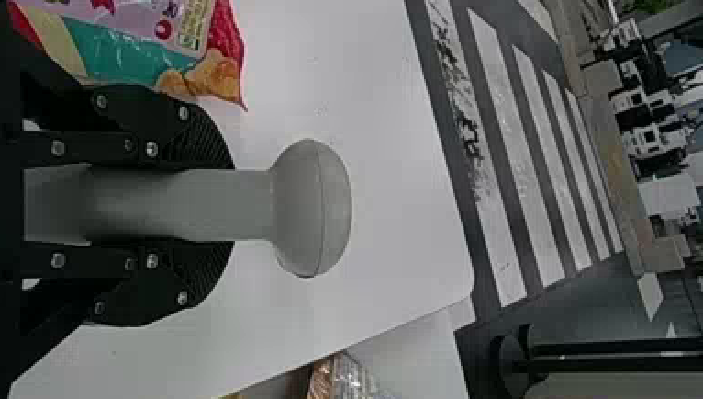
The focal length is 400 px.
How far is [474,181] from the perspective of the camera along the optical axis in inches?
93.93

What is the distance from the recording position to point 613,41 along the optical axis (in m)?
7.486

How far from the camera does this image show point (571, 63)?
18.671 feet

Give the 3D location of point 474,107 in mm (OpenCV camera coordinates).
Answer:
(841, -628, 2719)

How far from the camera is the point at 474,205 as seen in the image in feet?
7.555

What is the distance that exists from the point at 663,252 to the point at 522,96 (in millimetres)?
3532

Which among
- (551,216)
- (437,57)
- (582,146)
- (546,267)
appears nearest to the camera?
(437,57)

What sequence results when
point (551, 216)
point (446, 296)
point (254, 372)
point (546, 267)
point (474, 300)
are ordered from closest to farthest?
point (254, 372)
point (446, 296)
point (474, 300)
point (546, 267)
point (551, 216)

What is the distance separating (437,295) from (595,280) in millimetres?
4098

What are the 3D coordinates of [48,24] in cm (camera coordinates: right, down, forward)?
(-15.1, -8.7, 20.0)

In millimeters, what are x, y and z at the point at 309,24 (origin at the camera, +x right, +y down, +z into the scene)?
(-43, -178, 408)

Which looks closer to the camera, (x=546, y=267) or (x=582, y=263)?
(x=546, y=267)

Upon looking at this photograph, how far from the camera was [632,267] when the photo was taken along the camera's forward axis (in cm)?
528.4

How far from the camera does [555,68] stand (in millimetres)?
5094

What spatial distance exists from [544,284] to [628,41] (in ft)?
23.531

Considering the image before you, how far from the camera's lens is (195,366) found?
238mm

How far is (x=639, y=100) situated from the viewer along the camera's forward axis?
7.450m

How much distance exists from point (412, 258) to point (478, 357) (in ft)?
5.617

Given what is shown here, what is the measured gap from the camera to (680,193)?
22.573 feet

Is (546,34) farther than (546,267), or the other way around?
(546,34)

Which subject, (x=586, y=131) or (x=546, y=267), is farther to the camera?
(x=586, y=131)

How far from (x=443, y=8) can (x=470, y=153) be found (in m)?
1.119

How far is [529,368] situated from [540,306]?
77.4 centimetres
